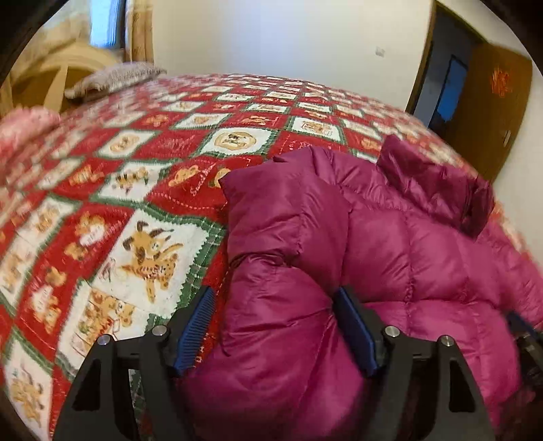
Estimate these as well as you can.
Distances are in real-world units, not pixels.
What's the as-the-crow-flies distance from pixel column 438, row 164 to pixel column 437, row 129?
393.9 cm
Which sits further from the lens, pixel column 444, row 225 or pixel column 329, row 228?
Pixel column 444, row 225
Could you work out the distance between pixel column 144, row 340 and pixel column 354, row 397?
8.7 cm
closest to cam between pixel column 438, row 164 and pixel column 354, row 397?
Pixel column 354, row 397
